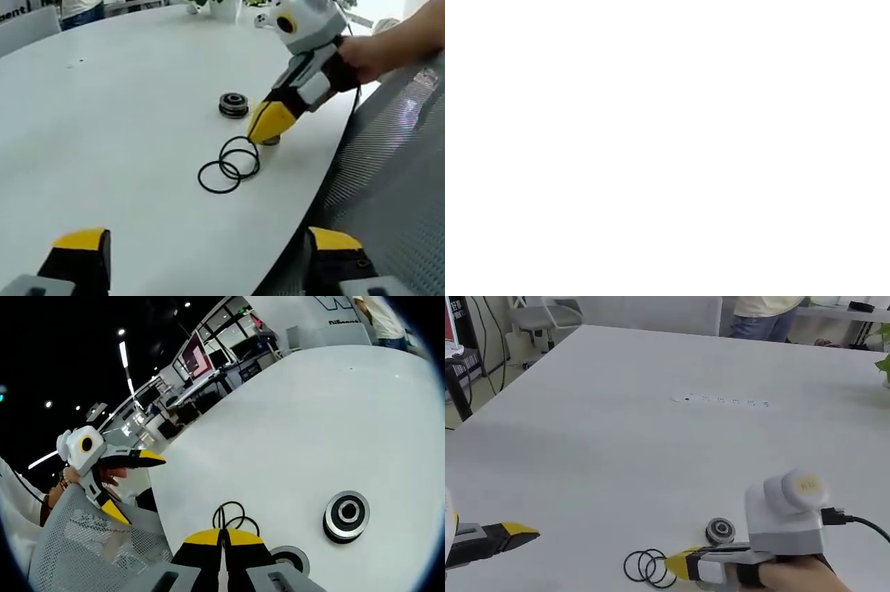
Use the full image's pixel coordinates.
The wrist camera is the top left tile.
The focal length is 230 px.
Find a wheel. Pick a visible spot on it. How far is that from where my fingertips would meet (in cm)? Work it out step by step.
Where the fingertips would meet: pixel (221, 235), depth: about 11.6 cm
Wheel: pixel (232, 106), depth: about 31.4 cm
Ahead = object depth - fingertip depth = 31.4 - 11.6 = 19.8 cm
Right of the fingertips: about 2.1 cm
Down from the fingertips: about -8.9 cm
Total distance = sqrt(ahead^2 + right^2 + down^2) = sqrt(19.8^2 + 2.1^2 + (-8.9)^2) = 21.8 cm
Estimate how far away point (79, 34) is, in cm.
78.0
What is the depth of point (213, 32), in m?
0.72
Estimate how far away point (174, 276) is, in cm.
15.1
